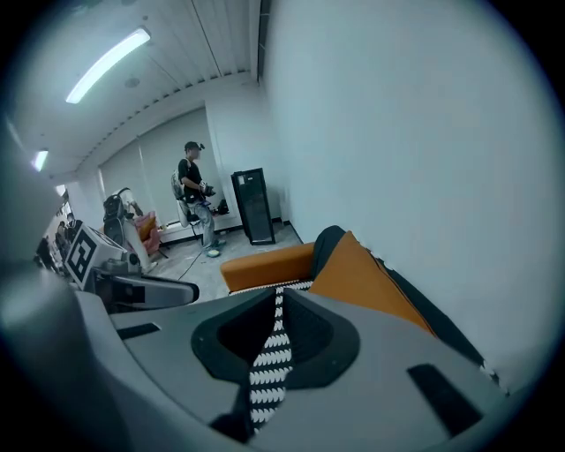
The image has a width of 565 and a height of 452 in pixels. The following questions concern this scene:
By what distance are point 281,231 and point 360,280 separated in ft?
6.413

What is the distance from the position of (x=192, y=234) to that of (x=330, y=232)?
2.816 m

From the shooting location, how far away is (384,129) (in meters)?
0.267

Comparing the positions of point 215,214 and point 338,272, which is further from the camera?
point 215,214

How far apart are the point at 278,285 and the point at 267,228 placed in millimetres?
1166

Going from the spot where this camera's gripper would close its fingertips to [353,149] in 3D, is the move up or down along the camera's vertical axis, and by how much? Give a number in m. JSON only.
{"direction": "up", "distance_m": 0.329}

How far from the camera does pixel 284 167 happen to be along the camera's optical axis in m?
1.756

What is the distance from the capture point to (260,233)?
6.160 feet

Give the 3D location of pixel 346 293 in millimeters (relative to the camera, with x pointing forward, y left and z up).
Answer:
(327, -179, -195)

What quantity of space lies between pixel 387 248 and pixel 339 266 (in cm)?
16.7

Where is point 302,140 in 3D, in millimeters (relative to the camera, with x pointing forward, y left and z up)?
(899, -147, 625)

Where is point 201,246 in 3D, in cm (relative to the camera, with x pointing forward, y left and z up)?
(218.3, 147.1, -41.5)

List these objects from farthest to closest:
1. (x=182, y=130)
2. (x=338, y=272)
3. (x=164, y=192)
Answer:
(x=164, y=192) → (x=182, y=130) → (x=338, y=272)

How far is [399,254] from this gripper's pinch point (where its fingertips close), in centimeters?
40.3

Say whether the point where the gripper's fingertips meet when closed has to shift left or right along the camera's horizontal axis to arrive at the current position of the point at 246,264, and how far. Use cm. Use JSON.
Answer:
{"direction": "left", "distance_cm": 19.1}

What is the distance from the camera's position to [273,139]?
2.069 metres

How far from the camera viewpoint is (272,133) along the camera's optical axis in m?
2.028

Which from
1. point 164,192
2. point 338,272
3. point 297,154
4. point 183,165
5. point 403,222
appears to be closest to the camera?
point 403,222

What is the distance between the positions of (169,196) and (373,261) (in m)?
3.345

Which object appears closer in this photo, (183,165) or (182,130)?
(183,165)

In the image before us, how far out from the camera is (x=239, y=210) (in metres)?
2.032

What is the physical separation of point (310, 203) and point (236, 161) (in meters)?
1.756

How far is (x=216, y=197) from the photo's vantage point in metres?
2.484

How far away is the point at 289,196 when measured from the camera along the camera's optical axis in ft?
6.263

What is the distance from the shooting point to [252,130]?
1976 mm

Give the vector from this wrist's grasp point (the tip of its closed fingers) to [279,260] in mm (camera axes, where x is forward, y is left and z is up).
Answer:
(605, 11, -149)

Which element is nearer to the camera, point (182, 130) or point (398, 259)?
point (398, 259)
